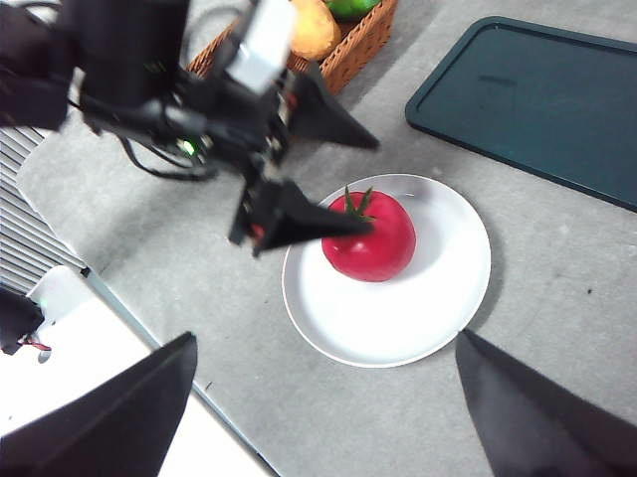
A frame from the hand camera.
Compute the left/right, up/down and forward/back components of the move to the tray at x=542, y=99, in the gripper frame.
Right: 205 millimetres / up: 39 millimetres / forward: 342 millimetres
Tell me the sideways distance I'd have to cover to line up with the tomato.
Right: 34 millimetres
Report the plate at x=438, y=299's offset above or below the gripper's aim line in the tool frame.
Down: 111 millimetres
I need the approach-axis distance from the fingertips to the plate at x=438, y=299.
Around 224 millimetres
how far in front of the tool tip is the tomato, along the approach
Around 221 millimetres
